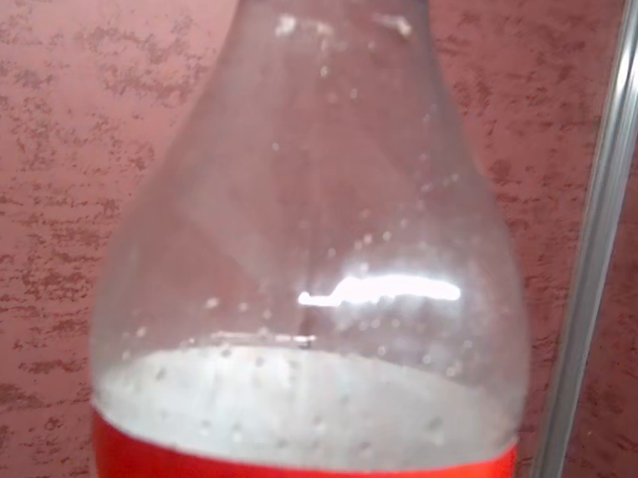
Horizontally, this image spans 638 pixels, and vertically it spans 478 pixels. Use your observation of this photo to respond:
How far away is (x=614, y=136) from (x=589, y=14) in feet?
0.539

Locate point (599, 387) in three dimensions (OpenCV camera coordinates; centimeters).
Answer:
(43.3, 22.0, 88.4)

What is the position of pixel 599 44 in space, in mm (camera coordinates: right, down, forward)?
(385, -245, 830)

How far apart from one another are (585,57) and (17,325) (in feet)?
2.565

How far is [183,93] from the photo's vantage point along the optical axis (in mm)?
562

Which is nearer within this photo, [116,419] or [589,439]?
[116,419]

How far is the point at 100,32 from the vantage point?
52.0 cm

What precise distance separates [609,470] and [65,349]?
0.798 meters

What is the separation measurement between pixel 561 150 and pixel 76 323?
679 millimetres

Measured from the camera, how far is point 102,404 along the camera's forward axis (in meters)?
0.065

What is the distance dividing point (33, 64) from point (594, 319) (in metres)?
0.824

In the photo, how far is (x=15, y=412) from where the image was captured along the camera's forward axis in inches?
21.24

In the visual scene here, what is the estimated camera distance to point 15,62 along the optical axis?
19.40 inches

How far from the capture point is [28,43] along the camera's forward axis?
49.5 cm

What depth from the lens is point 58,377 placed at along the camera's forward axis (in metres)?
0.554

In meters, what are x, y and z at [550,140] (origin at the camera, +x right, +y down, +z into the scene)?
(0.319, -0.122, 0.819)

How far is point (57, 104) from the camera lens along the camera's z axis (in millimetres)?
513

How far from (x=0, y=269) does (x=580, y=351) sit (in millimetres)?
820

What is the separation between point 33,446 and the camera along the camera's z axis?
554 mm
